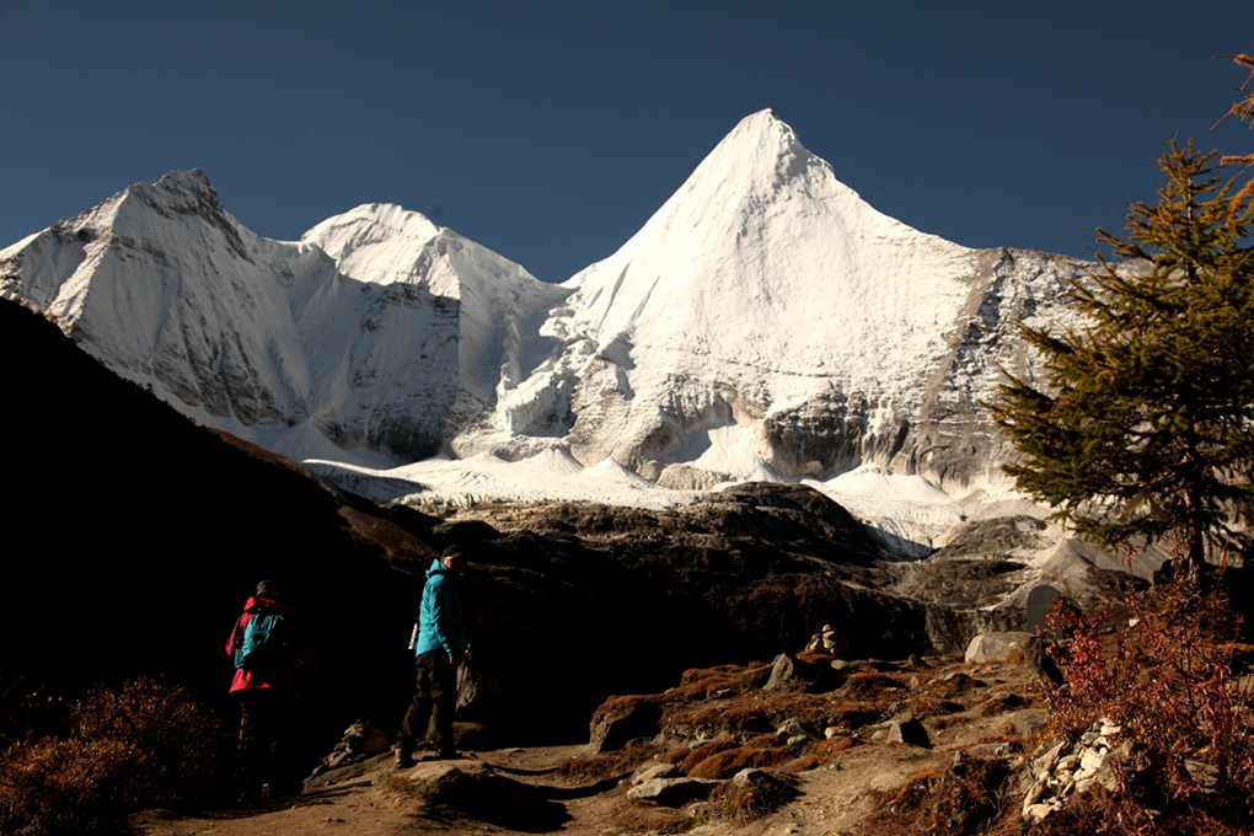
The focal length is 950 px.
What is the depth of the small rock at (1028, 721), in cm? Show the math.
Edge pixels: (1011, 720), (1048, 720)
Physical size ≈ 34.8 cm
Apparent size = 1048 − 1011 = 37 px
Depth = focal length × physical size / apparent size = 950 × 34.8 / 37 = 893.5 cm
